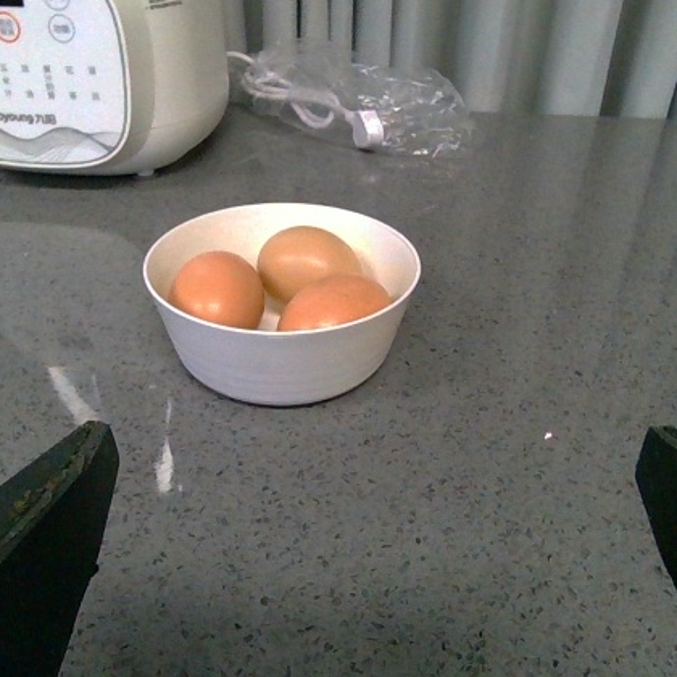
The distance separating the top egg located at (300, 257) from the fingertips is 0.20m.
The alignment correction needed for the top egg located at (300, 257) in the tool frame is 0.01m left and 0.06m down.
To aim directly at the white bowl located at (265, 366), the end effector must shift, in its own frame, down.
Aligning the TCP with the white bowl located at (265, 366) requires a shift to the left.
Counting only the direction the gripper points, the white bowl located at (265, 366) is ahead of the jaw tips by 0.12m.
